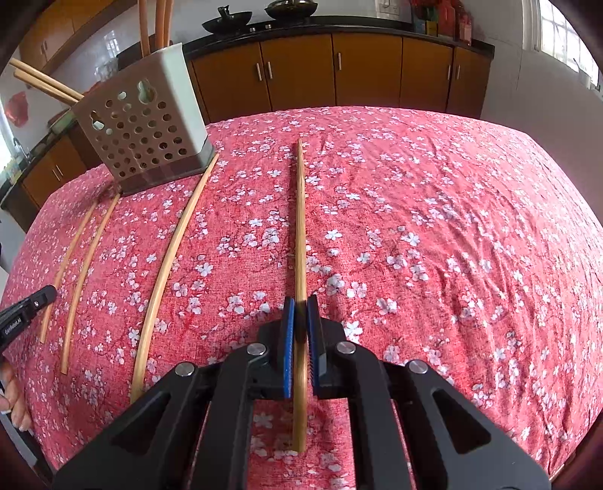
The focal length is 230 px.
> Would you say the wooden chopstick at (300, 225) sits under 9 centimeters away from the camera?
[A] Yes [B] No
B
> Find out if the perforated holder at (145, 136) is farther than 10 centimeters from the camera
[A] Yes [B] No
A
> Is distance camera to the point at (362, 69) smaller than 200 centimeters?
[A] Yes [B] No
A
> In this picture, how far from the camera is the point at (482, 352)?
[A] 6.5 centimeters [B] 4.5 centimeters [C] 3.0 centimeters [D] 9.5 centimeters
D
